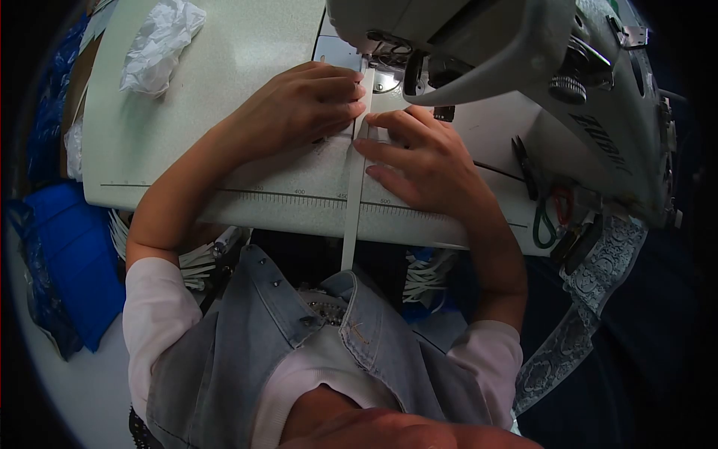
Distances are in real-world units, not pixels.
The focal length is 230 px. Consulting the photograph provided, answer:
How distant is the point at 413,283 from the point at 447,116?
801mm

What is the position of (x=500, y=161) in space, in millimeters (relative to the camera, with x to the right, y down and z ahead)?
(190, -86, 256)

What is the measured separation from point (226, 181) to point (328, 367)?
0.816ft

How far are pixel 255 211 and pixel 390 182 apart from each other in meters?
0.163

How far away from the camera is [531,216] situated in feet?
0.956

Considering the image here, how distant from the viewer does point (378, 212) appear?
27.3 centimetres

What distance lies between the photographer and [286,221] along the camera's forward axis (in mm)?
269

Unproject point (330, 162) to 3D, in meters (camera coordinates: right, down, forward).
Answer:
(-0.030, -0.070, 0.247)

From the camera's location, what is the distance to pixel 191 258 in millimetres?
709

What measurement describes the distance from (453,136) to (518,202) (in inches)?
6.97

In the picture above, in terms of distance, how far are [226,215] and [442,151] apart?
0.259 metres

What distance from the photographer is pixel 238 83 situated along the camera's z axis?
0.646ft

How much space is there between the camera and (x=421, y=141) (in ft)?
0.615

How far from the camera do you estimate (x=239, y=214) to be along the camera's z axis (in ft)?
0.853

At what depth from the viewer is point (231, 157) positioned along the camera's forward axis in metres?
0.175

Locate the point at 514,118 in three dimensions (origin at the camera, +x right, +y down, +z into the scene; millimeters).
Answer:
(214, -147, 236)

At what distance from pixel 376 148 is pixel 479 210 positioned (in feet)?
0.407

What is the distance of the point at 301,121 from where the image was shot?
16.0 cm
